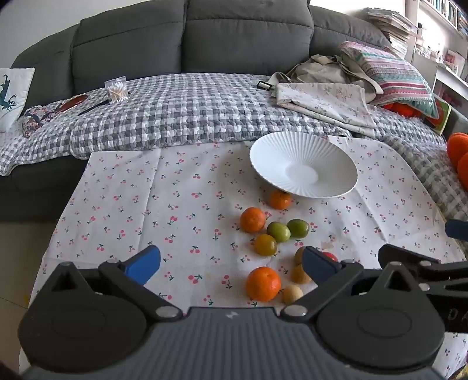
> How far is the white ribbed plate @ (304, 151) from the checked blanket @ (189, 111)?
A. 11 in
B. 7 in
A
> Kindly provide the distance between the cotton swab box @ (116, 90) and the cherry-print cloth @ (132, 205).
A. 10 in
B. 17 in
B
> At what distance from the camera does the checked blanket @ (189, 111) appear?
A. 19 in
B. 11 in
A
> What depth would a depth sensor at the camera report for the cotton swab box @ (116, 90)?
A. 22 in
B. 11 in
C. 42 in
A
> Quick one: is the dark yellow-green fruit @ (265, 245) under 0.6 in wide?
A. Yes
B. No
B
